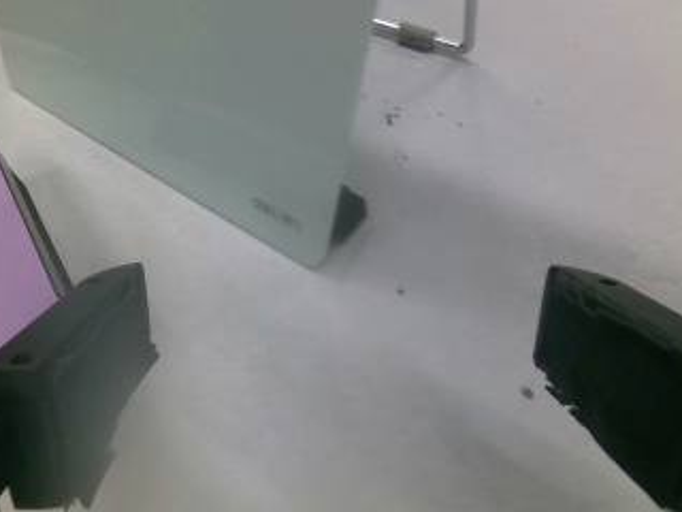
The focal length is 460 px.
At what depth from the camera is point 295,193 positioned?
0.490 feet

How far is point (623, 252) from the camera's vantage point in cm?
16.1

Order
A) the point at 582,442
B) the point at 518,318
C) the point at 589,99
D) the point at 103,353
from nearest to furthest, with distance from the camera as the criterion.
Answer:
the point at 103,353
the point at 582,442
the point at 518,318
the point at 589,99

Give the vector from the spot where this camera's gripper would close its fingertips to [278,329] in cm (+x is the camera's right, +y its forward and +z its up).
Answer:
(-1.9, 3.5, -1.5)

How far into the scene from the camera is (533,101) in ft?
0.689

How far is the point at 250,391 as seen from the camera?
0.136 meters

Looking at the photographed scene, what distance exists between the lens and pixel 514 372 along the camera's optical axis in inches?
5.42

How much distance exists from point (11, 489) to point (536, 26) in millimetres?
279

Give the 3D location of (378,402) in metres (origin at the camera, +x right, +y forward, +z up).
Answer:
(0.010, 0.133, -0.042)

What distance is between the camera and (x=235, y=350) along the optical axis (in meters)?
0.144

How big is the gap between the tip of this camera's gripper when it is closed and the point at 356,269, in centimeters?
4.8

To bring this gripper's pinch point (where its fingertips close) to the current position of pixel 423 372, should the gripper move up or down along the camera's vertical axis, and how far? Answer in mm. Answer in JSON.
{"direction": "down", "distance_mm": 26}

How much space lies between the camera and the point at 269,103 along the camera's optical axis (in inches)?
5.47

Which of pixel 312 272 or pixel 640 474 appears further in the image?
pixel 312 272

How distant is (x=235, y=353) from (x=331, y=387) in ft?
0.106

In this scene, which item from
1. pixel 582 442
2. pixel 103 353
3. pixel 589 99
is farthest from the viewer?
pixel 589 99

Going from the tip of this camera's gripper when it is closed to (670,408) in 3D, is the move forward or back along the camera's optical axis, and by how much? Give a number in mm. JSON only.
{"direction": "back", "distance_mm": 42}

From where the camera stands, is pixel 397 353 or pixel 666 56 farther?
pixel 666 56

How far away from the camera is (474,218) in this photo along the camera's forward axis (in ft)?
0.563

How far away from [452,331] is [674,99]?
5.92 inches

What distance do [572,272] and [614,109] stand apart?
148 millimetres

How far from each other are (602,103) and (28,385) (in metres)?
0.229

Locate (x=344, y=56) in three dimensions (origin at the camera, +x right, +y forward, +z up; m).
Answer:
(0.000, 0.119, 0.051)

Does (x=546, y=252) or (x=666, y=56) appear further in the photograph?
(x=666, y=56)

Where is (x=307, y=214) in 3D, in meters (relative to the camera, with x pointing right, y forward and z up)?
(-0.011, 0.150, 0.013)

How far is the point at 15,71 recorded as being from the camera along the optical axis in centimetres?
22.4
